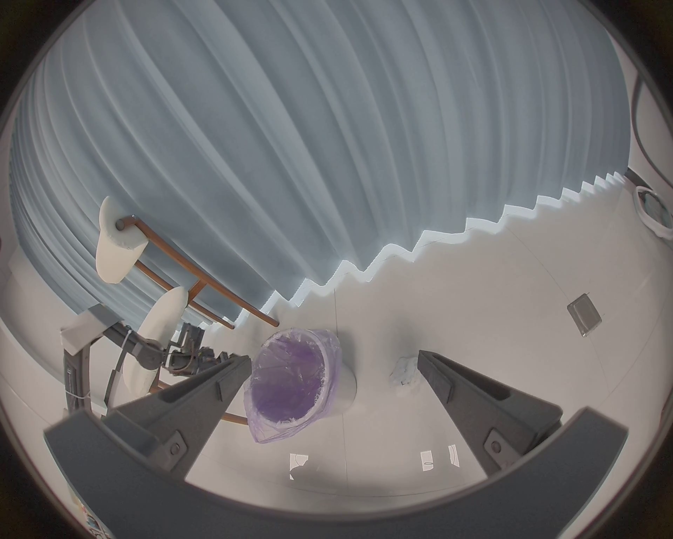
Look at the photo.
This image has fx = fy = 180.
(1) For this image, determine the depth of pixel (415, 388). Answer in mm. Tell me briefly.
Solution: Maybe 419 mm.
(2) For this image, determine the depth of pixel (436, 139). Answer in mm. Tell me briefly.
Solution: Maybe 415 mm.
(3) For this image, determine the depth of pixel (483, 175). Answer in mm. Tell me briefly.
Solution: Maybe 486 mm.
(4) For this image, determine the depth of pixel (391, 153). Answer in mm. Tell me briefly.
Solution: Maybe 444 mm.
(5) For this image, determine the depth of pixel (416, 252). Answer in mm. Tell me briefly.
Solution: Maybe 726 mm.
